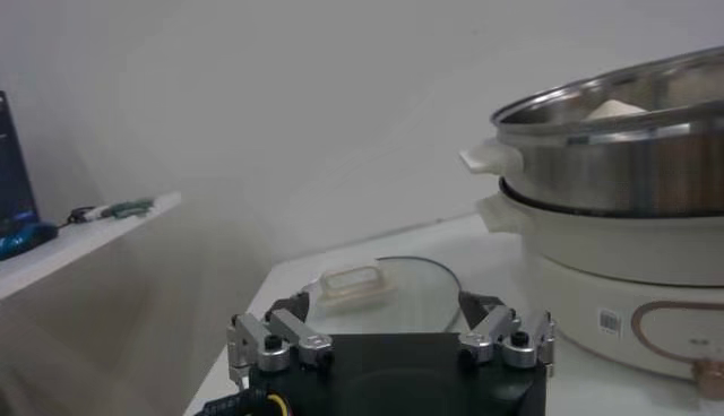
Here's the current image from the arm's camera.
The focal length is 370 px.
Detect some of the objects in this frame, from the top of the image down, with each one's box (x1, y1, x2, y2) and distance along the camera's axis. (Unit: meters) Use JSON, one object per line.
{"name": "stainless steel steamer basket", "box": [462, 47, 724, 217], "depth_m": 0.231}
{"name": "white electric steamer pot", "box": [460, 47, 724, 399], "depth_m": 0.257}
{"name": "black monitor", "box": [0, 92, 40, 236], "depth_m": 0.650}
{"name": "blue computer mouse", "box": [0, 223, 58, 260], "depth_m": 0.501}

